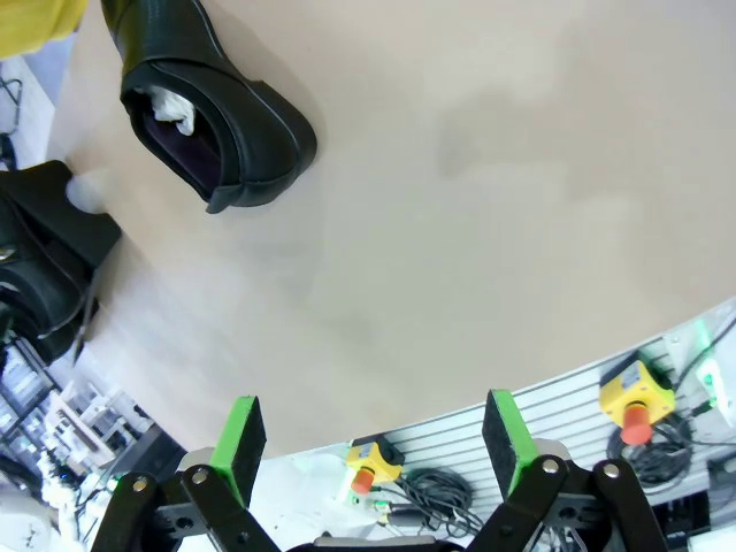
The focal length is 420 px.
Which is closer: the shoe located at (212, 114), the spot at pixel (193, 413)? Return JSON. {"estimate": "shoe located at (212, 114)"}
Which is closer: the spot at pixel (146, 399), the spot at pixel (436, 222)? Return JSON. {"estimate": "spot at pixel (436, 222)"}
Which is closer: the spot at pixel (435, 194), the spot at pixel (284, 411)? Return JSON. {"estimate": "spot at pixel (435, 194)"}
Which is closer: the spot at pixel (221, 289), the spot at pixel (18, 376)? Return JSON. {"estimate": "spot at pixel (221, 289)"}
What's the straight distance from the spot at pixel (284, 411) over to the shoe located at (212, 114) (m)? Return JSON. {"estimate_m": 0.422}
